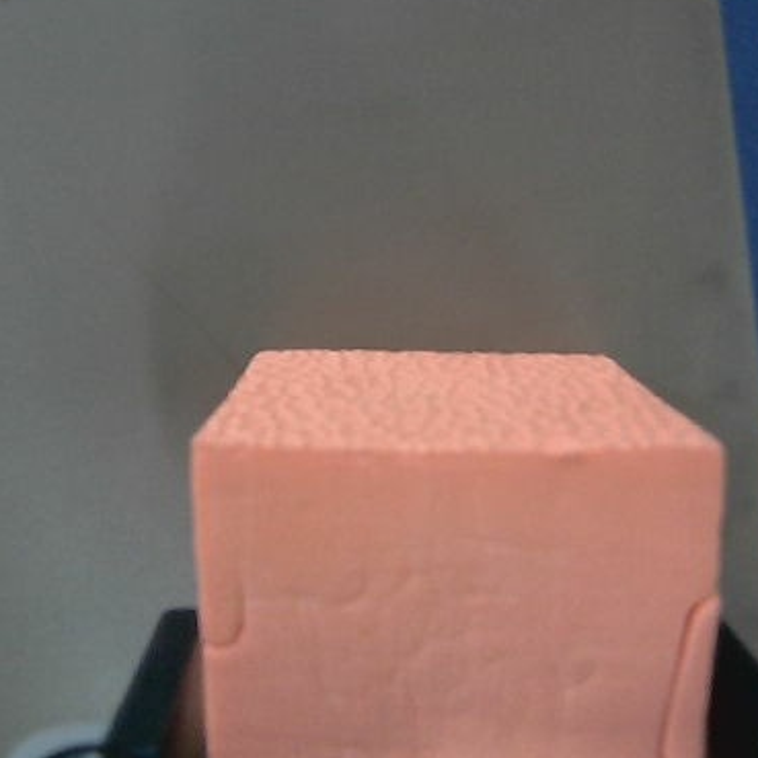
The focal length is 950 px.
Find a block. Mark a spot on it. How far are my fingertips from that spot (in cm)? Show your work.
Where the fingertips would meet: at (433, 644), depth ~ 16.0 cm
Block: at (461, 545), depth ~ 10.7 cm
Ahead = object depth - fingertip depth = 10.7 - 16.0 = -5.3 cm
Right of the fingertips ~ -0.1 cm
Down from the fingertips ~ -3.0 cm
Straight-line distance = sqrt(ahead**2 + right**2 + down**2) = sqrt((-5.3)**2 + (-0.1)**2 + (-3.0)**2) = 6.1 cm
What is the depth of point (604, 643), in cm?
11.0
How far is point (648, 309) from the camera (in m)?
0.164
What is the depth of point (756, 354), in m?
0.164
